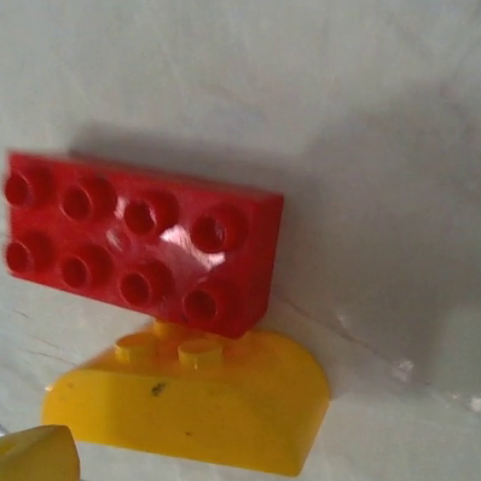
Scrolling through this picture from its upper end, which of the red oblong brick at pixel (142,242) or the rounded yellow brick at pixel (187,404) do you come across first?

the red oblong brick

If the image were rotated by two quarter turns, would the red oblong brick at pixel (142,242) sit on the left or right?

right

